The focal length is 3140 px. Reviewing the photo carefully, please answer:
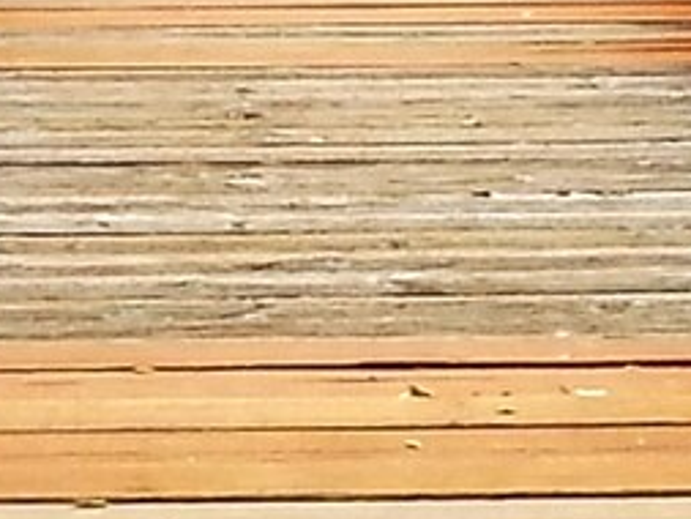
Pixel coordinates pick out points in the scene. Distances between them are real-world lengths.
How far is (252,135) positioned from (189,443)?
2.05 meters

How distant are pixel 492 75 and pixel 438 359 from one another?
2249 mm

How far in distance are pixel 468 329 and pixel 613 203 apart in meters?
0.88

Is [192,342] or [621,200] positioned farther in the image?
[621,200]

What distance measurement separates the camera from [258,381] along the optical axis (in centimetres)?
462

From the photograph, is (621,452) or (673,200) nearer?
(621,452)

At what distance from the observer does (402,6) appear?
7797 millimetres

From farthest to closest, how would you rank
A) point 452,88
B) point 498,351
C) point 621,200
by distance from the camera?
point 452,88 → point 621,200 → point 498,351

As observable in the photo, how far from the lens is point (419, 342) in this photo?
4.81 m

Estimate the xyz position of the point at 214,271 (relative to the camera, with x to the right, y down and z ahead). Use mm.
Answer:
(-219, 21, 5253)

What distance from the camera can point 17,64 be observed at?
23.2 ft

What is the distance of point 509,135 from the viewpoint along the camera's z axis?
20.5ft

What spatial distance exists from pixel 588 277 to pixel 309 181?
2.91 ft

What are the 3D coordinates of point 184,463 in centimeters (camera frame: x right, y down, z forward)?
(-22, 27, 423)

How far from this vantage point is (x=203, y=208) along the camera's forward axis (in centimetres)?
571

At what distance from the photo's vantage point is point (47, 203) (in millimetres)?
5756

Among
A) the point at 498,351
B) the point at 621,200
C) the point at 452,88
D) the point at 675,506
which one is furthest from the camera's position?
the point at 452,88

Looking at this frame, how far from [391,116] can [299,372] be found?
1.87 metres

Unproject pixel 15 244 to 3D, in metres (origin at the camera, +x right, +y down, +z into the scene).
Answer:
(-0.57, -0.03, 5.45)

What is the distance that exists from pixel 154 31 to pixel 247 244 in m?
2.16

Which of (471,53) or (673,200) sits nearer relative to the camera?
(673,200)

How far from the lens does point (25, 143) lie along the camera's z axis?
6260 millimetres

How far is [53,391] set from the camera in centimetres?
457
